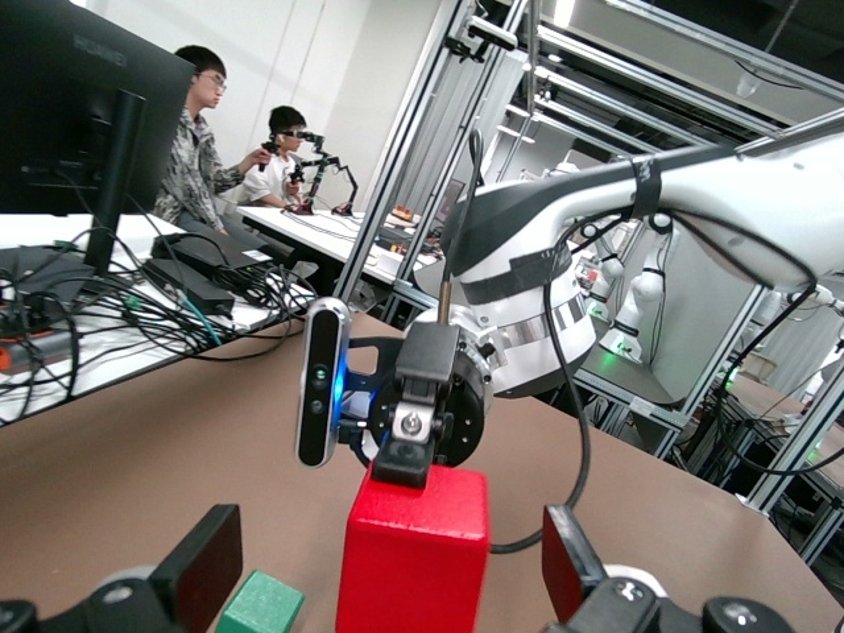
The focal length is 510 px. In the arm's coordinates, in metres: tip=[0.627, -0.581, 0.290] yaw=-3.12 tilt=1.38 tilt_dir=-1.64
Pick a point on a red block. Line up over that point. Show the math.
Red block: pixel (417, 543)
Going straight down, the gripper lands: below the picture
Gap right in the picture ≈ 0.028 m
Gap up in the picture ≈ 0.053 m
Picture right, in the arm's axes = (cos(yaw), sin(yaw)) = (cos(-3.12), sin(-3.12)) = (-1.000, -0.022)
Picture up, in the arm's axes = (-sin(yaw), cos(yaw)) = (0.022, -1.000)
Move = gap right · picture right + gap up · picture up = 0.028 · (-1.000, -0.022) + 0.053 · (0.022, -1.000) = (-0.027, -0.054) m
New position = tip + move = (0.627, -0.581) + (-0.027, -0.054) = (0.600, -0.635) m
Length of the move = √((-0.027)² + (-0.054)²) = 0.060 m
Lined up already (within 0.02 m)? 0.060 ≥ 0.02, so no
